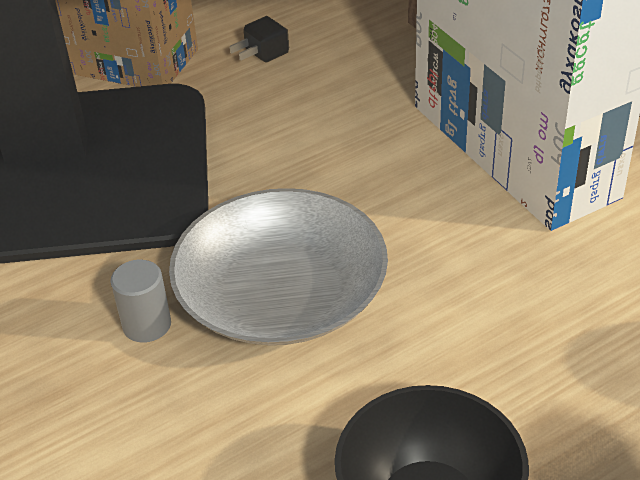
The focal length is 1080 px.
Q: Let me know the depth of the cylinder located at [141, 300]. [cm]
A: The cylinder located at [141, 300] sits about 60.4cm away.
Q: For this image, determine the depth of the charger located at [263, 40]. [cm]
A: 81.7cm, roughly.
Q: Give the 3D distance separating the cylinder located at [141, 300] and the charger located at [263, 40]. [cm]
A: About 28.8cm.
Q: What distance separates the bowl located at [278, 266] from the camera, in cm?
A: Around 66.4cm.
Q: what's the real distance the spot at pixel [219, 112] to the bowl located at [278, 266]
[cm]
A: Looks like 17.3cm.
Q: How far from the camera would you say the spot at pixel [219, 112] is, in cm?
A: I'd estimate 78.9cm.
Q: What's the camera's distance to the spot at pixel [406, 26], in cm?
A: Roughly 86.1cm from the viewpoint.
